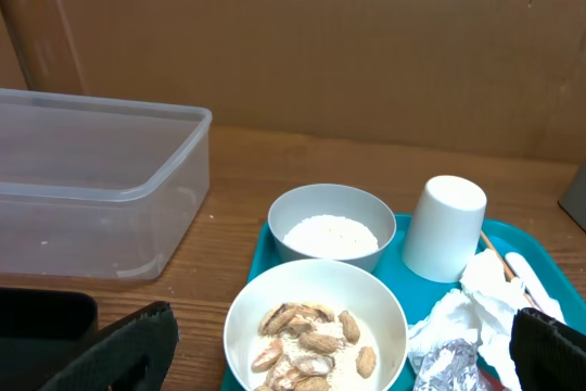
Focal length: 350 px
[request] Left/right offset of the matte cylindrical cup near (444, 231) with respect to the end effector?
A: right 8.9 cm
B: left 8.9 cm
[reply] A
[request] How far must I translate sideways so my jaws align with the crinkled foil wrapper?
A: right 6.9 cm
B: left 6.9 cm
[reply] A
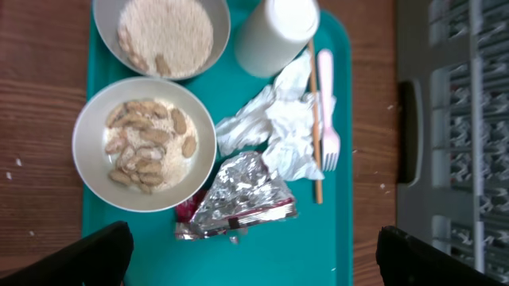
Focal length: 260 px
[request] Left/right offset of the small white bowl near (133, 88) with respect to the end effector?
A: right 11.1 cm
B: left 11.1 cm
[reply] B
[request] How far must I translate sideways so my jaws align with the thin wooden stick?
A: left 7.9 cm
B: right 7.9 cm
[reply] B
